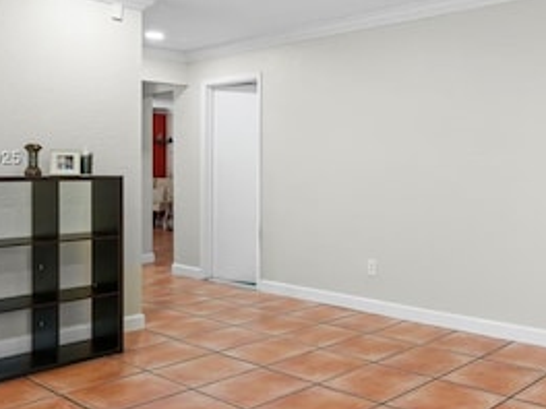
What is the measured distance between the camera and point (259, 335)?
4.85 meters

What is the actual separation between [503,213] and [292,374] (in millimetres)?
1858

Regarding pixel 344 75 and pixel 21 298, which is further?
pixel 344 75

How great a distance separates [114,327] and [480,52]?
10.8 ft

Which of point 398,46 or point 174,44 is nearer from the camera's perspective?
point 398,46

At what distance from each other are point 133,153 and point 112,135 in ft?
0.67

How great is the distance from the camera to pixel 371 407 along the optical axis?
3.30 metres

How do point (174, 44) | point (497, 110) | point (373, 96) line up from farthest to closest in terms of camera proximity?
point (174, 44), point (373, 96), point (497, 110)

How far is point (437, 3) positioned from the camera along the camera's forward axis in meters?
4.61

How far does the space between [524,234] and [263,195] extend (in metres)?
2.90

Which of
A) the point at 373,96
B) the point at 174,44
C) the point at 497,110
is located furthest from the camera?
the point at 174,44

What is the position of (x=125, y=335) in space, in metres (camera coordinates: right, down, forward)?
(-1.03, 0.96, 5.03)

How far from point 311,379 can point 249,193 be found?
128 inches

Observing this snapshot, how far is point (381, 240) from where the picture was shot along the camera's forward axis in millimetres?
5235

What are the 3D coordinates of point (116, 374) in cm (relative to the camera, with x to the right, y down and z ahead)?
(-90, 103, 418)

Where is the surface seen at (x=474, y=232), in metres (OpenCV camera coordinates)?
(1.54, 0.22, 4.50)

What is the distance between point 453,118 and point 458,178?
18.7 inches

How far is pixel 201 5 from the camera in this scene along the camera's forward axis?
5.22 metres

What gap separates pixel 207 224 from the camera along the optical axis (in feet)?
23.4

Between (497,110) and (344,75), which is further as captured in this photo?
(344,75)

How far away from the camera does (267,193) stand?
6326 millimetres

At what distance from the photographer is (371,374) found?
12.5ft

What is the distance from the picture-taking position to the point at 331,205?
5668 millimetres
